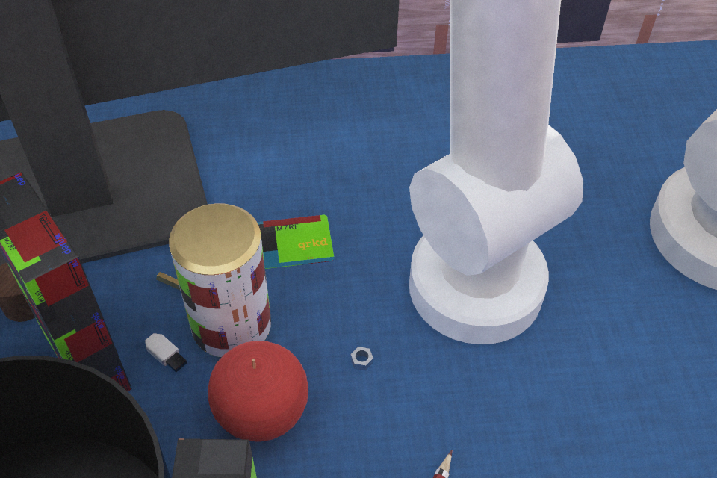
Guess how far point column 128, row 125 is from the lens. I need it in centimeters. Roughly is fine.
~84 cm

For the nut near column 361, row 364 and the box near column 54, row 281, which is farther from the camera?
The nut

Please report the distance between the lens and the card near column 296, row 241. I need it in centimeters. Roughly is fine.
~76 cm

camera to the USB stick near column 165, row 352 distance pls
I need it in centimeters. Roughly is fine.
~67 cm

